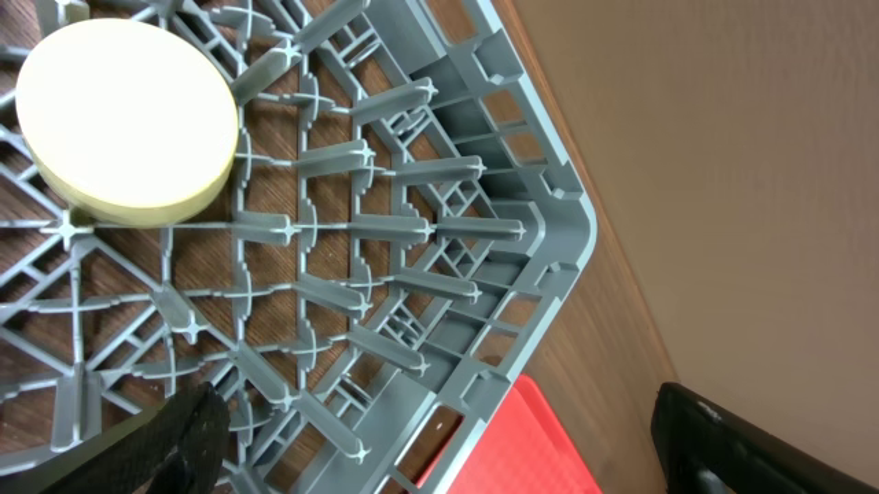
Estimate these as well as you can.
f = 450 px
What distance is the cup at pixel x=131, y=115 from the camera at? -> approximately 13.7 cm
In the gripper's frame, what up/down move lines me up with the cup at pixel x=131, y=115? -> up: 4.9 cm
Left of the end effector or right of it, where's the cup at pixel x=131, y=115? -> left
